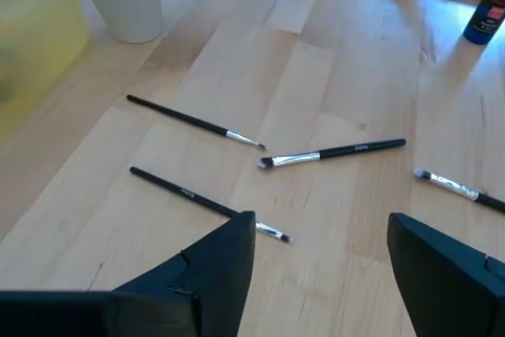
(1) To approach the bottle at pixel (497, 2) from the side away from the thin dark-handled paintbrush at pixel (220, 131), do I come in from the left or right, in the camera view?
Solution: Right.
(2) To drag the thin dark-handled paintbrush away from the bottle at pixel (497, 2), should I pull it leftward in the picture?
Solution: Yes.
